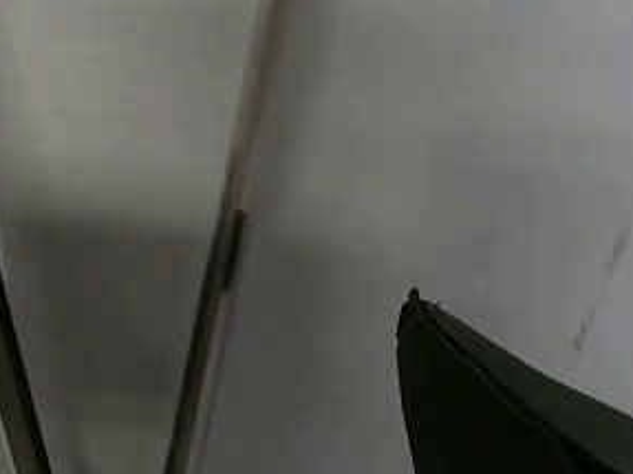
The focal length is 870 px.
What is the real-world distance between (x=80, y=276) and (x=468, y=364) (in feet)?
0.24

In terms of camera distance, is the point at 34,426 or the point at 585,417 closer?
the point at 585,417

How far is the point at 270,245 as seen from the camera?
156mm

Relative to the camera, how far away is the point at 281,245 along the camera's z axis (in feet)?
0.51

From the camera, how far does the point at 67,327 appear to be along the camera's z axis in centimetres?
15.6

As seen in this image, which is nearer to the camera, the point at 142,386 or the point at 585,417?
the point at 585,417

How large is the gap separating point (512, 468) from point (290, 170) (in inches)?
2.74

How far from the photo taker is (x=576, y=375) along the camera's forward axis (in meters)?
0.18

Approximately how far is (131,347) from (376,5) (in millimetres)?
75

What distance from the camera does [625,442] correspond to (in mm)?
91

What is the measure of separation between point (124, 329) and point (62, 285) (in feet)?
0.05

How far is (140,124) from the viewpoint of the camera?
0.471ft

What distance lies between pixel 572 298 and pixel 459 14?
0.195 feet

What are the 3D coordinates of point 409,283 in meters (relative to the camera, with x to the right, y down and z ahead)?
(0.016, 0.008, 0.162)

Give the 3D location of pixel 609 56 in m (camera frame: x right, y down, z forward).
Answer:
(0.049, -0.031, 0.151)

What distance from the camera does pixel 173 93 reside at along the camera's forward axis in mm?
143

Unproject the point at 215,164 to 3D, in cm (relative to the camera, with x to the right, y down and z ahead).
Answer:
(-1.8, -1.3, 14.8)

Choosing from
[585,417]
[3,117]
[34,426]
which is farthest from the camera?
[34,426]

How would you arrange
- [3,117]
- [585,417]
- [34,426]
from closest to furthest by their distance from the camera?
1. [585,417]
2. [3,117]
3. [34,426]

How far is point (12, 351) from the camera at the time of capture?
0.15 metres

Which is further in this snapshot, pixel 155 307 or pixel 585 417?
pixel 155 307

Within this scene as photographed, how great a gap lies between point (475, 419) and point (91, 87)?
0.262 feet

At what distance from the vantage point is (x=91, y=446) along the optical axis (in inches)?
6.52
